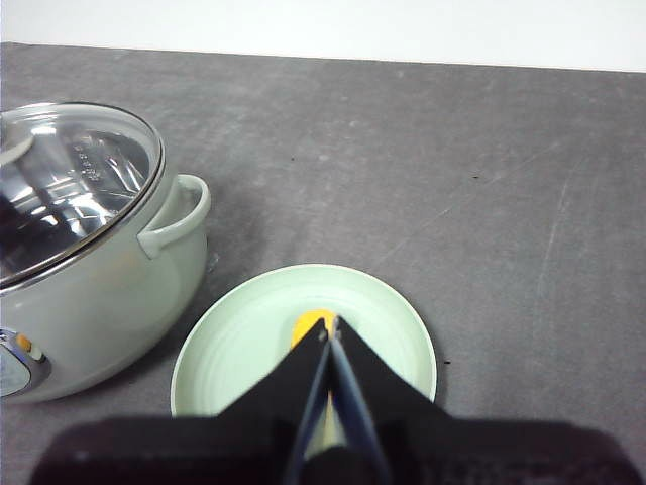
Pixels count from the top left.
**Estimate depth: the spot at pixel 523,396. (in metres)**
0.341 m

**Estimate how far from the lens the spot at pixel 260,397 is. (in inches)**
3.3 in

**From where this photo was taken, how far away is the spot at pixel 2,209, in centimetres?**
39.9 cm

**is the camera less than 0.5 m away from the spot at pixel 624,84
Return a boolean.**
false

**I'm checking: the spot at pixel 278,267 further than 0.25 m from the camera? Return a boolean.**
true

